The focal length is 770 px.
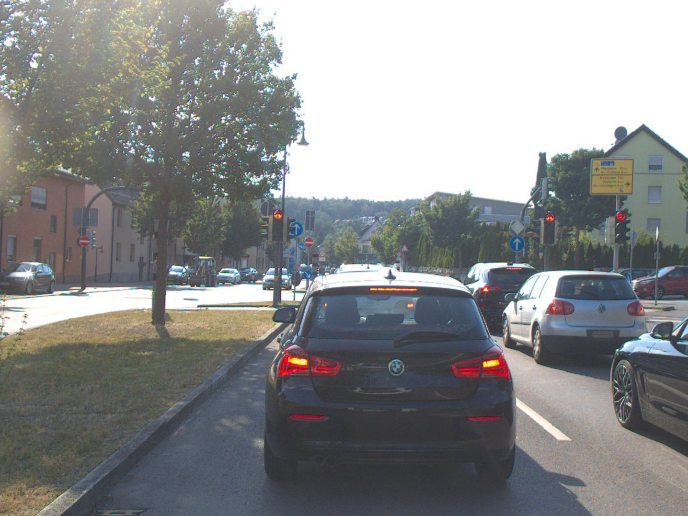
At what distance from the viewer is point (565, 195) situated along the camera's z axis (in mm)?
52860

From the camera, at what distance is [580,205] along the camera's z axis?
51744mm

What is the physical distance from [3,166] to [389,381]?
4358 mm

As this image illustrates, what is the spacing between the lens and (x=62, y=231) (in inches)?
2065

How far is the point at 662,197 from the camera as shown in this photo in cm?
6810

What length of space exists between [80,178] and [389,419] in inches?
582

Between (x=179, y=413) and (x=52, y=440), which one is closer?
(x=52, y=440)

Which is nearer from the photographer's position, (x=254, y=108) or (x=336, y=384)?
(x=336, y=384)

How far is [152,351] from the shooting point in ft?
41.3

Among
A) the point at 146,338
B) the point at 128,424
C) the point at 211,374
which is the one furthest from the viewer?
the point at 146,338

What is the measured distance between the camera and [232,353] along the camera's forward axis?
12283 mm

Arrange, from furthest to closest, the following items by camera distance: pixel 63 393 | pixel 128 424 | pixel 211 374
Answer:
pixel 211 374, pixel 63 393, pixel 128 424

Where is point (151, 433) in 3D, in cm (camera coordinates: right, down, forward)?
(-158, 137, 638)

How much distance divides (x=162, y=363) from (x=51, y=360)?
1.70m

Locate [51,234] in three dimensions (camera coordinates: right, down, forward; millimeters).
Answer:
(-18986, -1472, 50684)

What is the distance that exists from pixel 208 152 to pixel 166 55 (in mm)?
8232

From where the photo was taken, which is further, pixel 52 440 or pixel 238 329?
pixel 238 329

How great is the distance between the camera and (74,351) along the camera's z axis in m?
12.4

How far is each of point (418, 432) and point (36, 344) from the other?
10.3 m

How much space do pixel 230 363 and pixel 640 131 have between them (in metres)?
65.6

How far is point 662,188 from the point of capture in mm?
68190

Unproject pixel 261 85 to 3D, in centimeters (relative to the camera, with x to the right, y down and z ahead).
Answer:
(-164, -330, 1553)

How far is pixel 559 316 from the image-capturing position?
1204 centimetres
